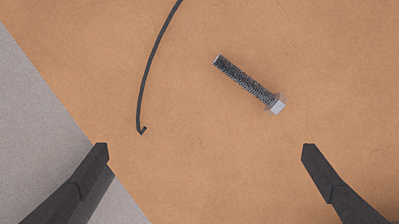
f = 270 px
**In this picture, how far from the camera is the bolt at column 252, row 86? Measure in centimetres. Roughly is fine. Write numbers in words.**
twenty-two centimetres

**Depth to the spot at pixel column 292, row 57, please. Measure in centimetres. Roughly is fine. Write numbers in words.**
twenty-three centimetres

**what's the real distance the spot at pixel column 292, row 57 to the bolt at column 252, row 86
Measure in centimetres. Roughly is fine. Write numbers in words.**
four centimetres

